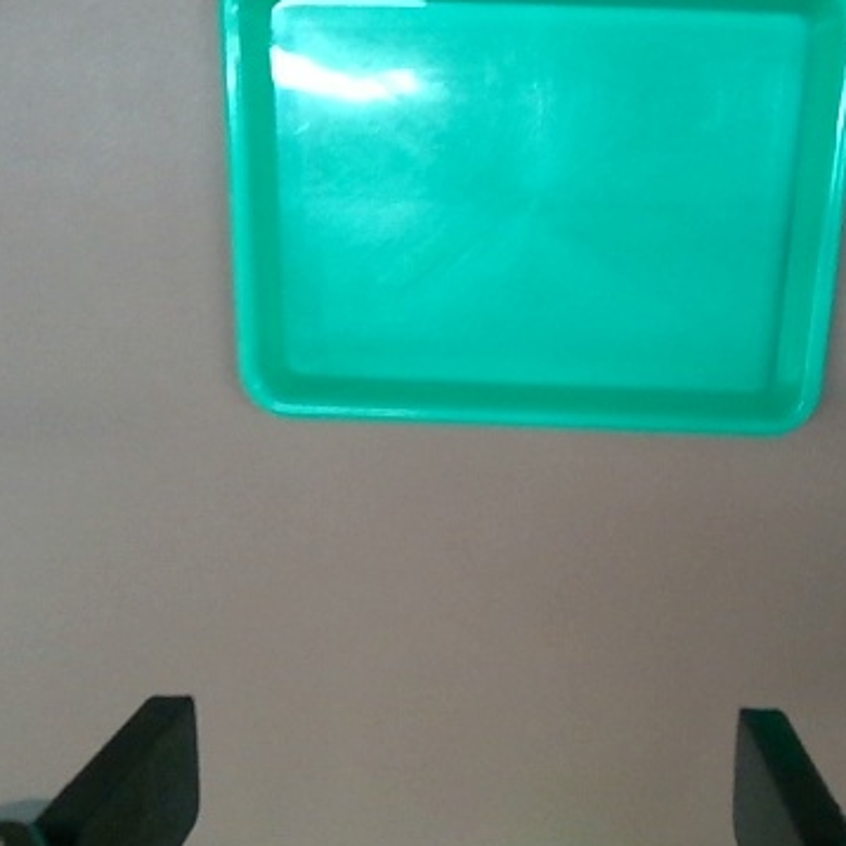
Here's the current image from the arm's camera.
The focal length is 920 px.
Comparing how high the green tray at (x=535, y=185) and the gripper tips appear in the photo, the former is higher.
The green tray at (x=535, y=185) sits 40.7 centimeters from the gripper's fingertips.
